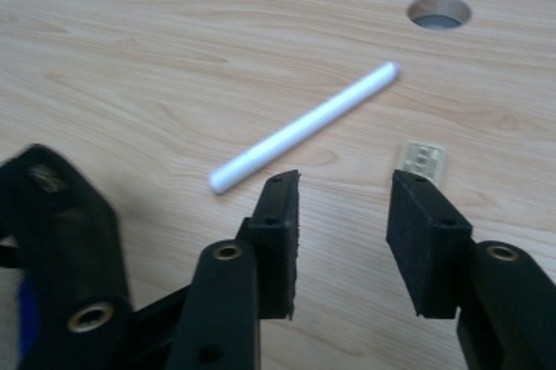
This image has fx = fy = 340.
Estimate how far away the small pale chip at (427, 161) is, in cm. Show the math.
Real span ≈ 2.3 cm
Opposite edges: (401, 150), (442, 168)
Span in pixels = sqrt((442 - 401)^2 + (168 - 150)^2) = 45 px
Distance = focal length * real span / span in pixels = 340 * 2.3 / 45 = 17.4 cm
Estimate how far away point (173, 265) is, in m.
0.173
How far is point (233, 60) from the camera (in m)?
0.262
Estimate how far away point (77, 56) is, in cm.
28.9
